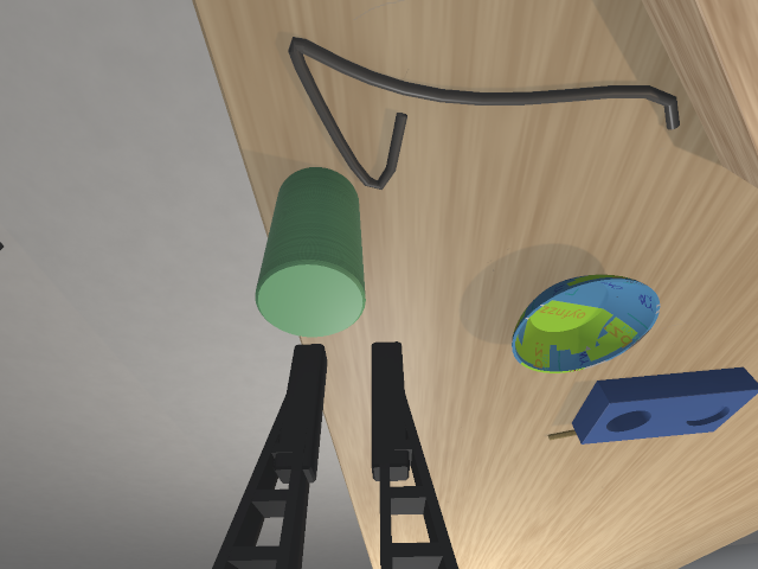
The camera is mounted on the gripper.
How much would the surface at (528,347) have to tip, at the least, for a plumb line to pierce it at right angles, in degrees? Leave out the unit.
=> 51
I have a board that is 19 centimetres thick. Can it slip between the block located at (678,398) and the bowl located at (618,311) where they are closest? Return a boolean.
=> false
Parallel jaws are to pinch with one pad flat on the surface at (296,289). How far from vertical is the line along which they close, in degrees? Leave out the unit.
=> 0
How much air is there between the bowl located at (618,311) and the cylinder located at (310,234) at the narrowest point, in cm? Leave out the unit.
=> 14
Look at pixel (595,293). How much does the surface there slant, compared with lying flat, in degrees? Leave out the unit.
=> 0
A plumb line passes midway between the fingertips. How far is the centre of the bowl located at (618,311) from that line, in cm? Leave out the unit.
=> 22
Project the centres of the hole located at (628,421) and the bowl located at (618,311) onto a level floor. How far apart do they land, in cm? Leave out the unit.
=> 20
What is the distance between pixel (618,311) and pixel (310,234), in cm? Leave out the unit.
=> 27
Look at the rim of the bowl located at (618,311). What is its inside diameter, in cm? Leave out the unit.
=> 10
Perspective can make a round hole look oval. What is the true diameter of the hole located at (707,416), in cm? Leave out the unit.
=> 4
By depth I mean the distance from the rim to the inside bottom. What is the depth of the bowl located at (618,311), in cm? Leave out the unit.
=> 3
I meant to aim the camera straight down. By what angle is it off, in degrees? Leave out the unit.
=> 43
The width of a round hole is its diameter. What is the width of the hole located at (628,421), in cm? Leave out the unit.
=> 5
